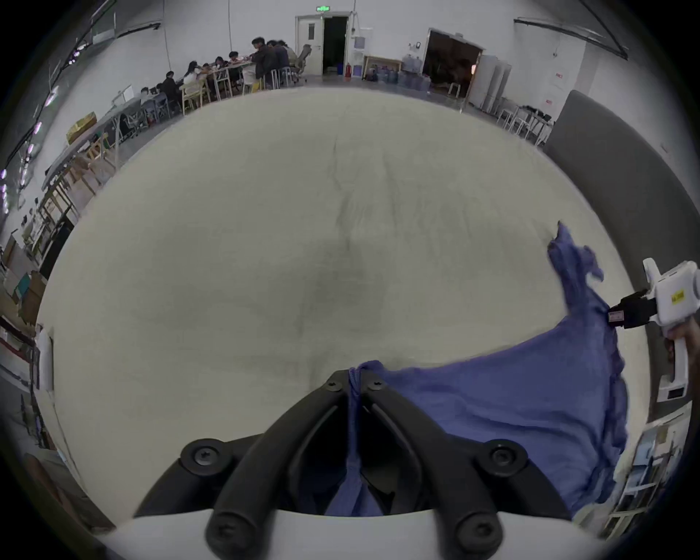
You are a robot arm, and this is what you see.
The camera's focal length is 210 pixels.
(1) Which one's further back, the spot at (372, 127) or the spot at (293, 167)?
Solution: the spot at (372, 127)
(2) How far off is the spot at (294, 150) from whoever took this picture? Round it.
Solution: approx. 34 centimeters
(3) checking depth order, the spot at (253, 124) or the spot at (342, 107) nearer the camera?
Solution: the spot at (253, 124)
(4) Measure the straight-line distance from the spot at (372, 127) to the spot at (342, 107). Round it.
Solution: approx. 20 centimeters
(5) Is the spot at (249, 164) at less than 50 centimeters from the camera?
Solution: yep
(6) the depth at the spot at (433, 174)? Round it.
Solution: approx. 34 centimeters
